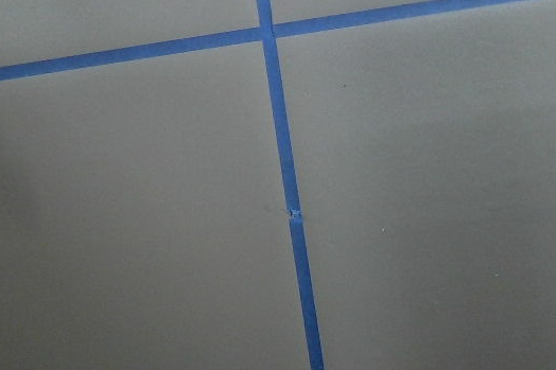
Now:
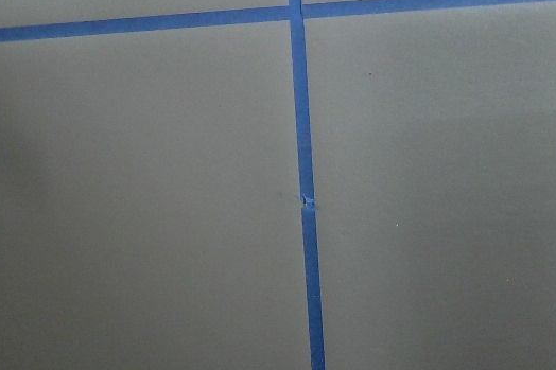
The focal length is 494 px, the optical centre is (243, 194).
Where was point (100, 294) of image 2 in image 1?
[99, 320]
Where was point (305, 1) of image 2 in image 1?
[275, 21]
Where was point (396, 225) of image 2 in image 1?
[382, 229]
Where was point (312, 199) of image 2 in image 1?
[298, 211]
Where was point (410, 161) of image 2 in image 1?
[390, 167]
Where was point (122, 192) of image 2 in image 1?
[113, 218]
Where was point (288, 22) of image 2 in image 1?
[260, 43]
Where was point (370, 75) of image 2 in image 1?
[344, 87]
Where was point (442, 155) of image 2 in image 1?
[421, 158]
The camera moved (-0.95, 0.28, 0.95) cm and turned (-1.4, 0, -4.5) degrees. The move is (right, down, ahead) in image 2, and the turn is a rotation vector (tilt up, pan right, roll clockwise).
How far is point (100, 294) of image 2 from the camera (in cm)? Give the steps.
In image 1: (99, 320)
Lens distortion: small
Corrected for the turn = (99, 320) rotated by (1.4, 0, 4.5) degrees = (91, 296)
Disparity in x = 91 - 100 = -9 px, too small to triangulate
Depth by eye ≈ 35.7 cm
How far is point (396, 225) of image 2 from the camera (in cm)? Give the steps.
In image 1: (382, 229)
Lens distortion: small
Corrected for the turn = (382, 229) rotated by (1.4, 0, 4.5) degrees = (379, 228)
Disparity in x = 379 - 396 = -17 px
Pixels from centre = 379 - 243 = 136 px
Depth = (focal length * move right - pixels from centre * move ahead) / disparity = (494 * (-0.95) - 136 * 0.95) / (-17) = (-469.3 - 129.2) / (-17) = -598.5 / (-17) = 35.2 cm
